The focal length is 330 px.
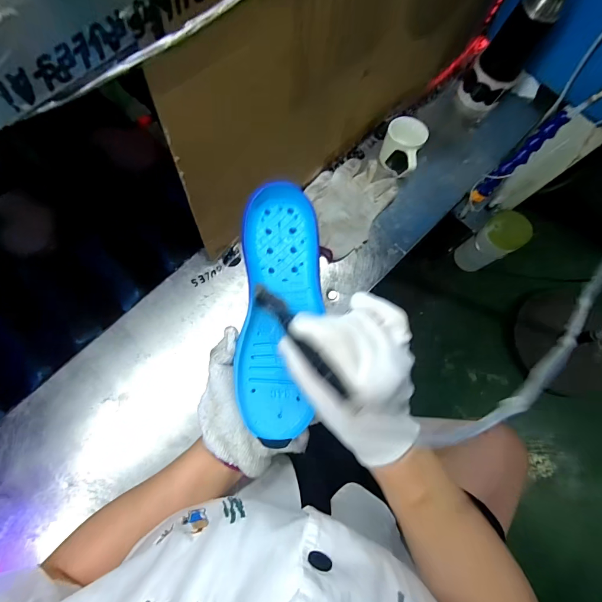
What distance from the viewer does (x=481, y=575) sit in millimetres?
256

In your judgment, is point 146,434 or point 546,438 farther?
point 546,438

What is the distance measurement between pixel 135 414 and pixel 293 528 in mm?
319

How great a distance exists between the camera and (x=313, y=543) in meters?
0.24

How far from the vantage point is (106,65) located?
0.706ft

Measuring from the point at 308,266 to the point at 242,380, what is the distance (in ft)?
0.42

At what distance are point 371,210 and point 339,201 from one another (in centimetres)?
5.8

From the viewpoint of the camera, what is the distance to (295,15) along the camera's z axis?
1.024ft

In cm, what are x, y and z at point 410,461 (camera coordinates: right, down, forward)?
(8.7, 13.0, 26.3)

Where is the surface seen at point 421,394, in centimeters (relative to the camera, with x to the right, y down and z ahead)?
(48.8, 39.5, 137.6)

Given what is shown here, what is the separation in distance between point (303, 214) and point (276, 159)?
0.18 metres

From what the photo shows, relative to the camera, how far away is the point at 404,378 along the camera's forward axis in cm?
24.5

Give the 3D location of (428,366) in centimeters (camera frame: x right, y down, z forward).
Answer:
(51.9, 28.0, 139.3)

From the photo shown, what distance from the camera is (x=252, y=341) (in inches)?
12.54

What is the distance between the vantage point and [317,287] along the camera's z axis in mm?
322

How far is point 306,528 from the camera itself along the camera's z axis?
0.25 metres

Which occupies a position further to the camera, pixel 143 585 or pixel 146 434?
pixel 146 434

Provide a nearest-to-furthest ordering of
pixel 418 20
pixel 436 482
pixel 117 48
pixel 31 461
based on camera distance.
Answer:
pixel 117 48
pixel 436 482
pixel 31 461
pixel 418 20

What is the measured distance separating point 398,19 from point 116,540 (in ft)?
2.18

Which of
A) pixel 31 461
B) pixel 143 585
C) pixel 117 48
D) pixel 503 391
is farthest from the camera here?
pixel 503 391

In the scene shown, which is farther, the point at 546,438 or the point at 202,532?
the point at 546,438

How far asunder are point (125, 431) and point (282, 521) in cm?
31.3

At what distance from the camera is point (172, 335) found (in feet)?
1.63
